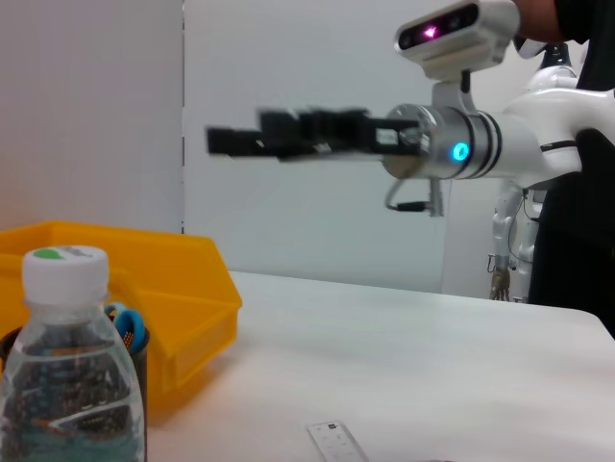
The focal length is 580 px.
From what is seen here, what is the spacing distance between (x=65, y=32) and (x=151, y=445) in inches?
17.12

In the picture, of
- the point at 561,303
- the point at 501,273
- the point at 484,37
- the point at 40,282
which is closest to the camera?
the point at 40,282

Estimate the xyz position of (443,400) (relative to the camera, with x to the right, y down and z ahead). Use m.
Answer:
(0.124, 0.146, 0.512)

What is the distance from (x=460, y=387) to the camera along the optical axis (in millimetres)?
540

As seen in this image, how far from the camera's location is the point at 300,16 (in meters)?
0.83

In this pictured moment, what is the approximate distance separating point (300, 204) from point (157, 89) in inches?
10.24

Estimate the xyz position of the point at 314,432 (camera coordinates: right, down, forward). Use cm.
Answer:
(1.0, 15.3, 45.0)

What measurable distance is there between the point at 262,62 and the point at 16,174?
40.3cm

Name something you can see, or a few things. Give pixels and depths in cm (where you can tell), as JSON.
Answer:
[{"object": "yellow trash can", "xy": [144, 279], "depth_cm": 57.6}, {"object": "clear bottle", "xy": [71, 386]}, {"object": "clear ruler", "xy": [337, 443]}]

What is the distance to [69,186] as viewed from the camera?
2.133ft

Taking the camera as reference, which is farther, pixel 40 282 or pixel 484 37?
pixel 484 37

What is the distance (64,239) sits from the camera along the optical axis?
59.8 cm

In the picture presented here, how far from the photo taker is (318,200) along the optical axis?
872 millimetres

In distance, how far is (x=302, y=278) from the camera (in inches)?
35.57

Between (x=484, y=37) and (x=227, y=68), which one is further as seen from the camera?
(x=227, y=68)

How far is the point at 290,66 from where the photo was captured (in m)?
0.84

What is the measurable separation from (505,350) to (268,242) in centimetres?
39.7

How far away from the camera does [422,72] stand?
80.7 cm
